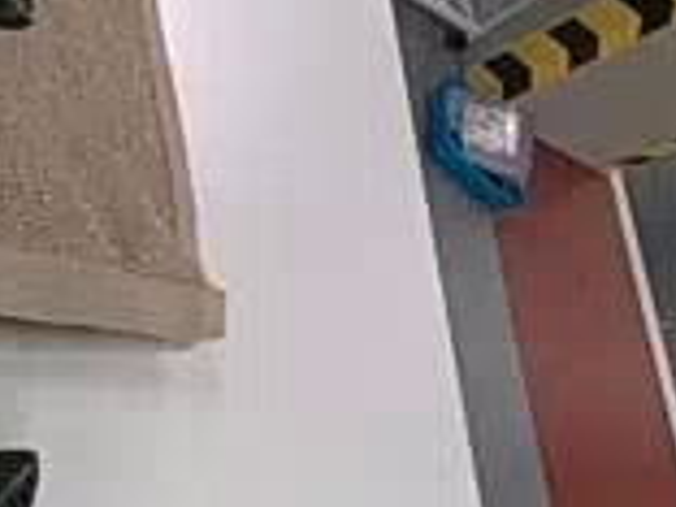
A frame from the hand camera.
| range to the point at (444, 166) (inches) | 85 |
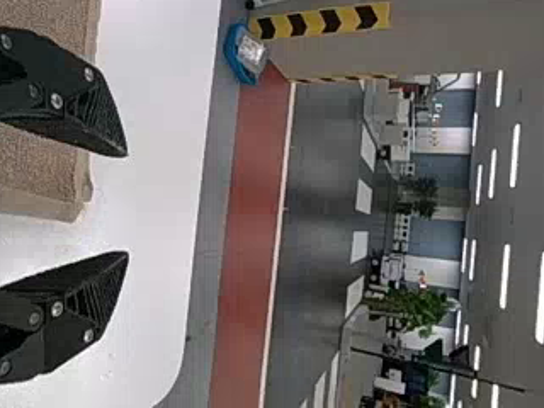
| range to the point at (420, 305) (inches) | 332 |
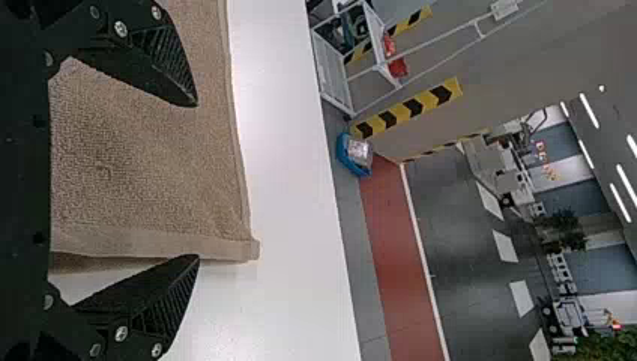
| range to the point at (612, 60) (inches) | 75 |
